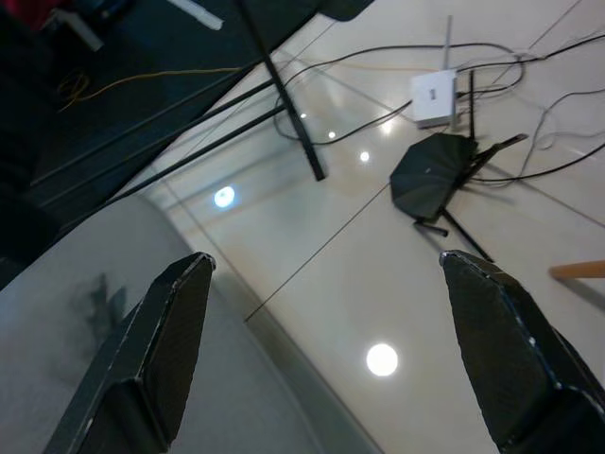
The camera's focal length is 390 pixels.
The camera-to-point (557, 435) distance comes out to 0.06 metres.
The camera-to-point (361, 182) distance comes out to 0.96 metres.
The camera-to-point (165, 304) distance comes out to 0.08 metres.
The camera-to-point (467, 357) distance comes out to 0.09 metres.
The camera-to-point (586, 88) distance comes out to 0.84 metres.
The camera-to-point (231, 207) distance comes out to 1.08 metres.
